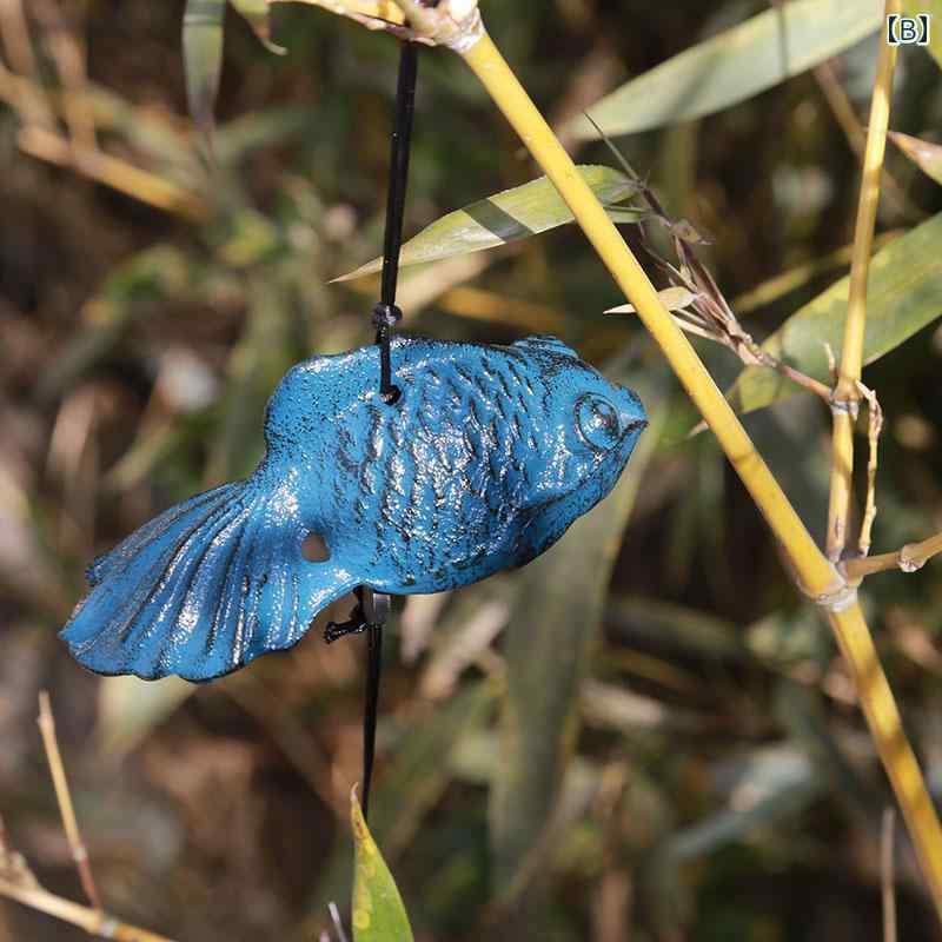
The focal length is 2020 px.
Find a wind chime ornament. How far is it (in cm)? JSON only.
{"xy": [363, 490], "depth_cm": 31.9}
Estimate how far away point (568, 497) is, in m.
0.33
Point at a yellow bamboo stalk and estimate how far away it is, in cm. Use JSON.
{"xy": [652, 316], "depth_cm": 29.6}
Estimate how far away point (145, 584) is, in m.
0.32
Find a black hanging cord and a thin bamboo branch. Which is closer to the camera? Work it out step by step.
Black hanging cord: at (387, 384), depth ≈ 31.9 cm
Thin bamboo branch: at (66, 801), depth ≈ 38.5 cm
Comparison: 31.9 < 38.5
Closer to the camera: black hanging cord
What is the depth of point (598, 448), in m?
0.32
